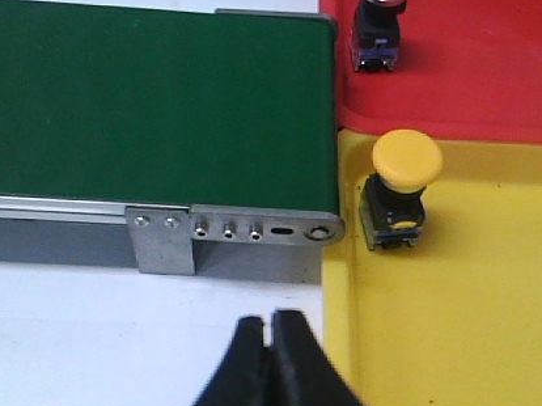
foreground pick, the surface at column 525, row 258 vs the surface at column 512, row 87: The surface at column 525, row 258.
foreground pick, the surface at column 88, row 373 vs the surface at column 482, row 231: The surface at column 88, row 373.
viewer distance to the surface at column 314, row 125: 36.4 centimeters.
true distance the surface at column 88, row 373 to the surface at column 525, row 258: 26.4 centimeters.
